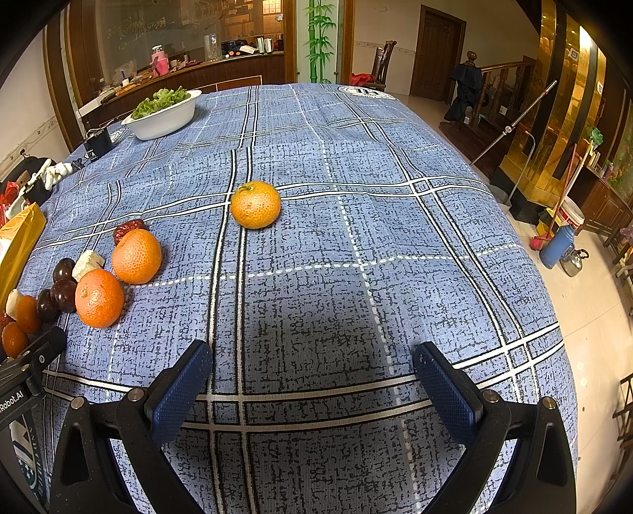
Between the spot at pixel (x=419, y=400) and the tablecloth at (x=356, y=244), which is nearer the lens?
The spot at pixel (x=419, y=400)
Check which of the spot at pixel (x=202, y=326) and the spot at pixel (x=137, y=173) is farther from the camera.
The spot at pixel (x=137, y=173)
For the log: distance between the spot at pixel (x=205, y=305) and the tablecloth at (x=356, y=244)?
Around 9.9cm
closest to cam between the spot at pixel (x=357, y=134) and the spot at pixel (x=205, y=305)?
The spot at pixel (x=205, y=305)
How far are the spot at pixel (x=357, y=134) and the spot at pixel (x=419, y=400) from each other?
Around 27.6cm
